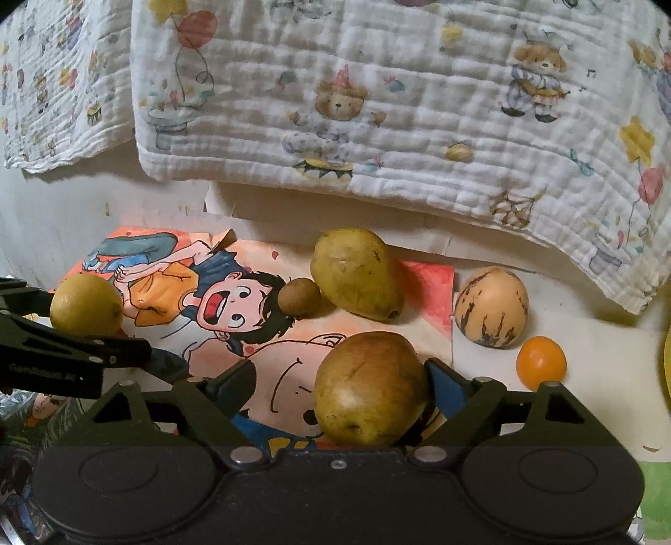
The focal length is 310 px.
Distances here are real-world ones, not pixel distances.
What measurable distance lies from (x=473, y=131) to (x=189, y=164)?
174mm

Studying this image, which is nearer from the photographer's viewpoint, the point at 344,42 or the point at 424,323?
the point at 344,42

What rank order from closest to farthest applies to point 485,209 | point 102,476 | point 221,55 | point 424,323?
point 102,476 < point 221,55 < point 485,209 < point 424,323

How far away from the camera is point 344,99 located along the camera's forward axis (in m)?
0.164

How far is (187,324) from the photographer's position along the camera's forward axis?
0.206 m

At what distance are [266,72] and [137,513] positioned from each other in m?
0.204

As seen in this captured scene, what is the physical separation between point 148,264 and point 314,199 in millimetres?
171

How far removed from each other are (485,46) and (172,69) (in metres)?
0.183

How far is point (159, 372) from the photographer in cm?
17.0

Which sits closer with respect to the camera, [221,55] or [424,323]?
[221,55]

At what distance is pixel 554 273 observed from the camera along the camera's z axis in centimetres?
21.1

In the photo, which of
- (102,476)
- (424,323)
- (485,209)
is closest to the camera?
(102,476)

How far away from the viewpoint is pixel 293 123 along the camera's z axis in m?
0.171

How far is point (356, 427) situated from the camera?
0.117 m

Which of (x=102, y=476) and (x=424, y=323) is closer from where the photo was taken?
(x=102, y=476)

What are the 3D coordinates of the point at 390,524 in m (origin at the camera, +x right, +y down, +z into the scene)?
(0.008, 0.036, 0.037)

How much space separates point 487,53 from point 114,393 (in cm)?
22.9

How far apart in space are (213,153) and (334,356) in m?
0.139

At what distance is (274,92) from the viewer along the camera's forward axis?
0.524 ft

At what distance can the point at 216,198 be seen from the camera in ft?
0.769

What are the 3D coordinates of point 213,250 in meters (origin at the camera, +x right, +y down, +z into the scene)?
(-0.117, -0.035, 0.274)

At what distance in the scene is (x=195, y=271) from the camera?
25.2 centimetres

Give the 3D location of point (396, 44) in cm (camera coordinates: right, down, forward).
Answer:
(3.3, -14.0, 13.8)
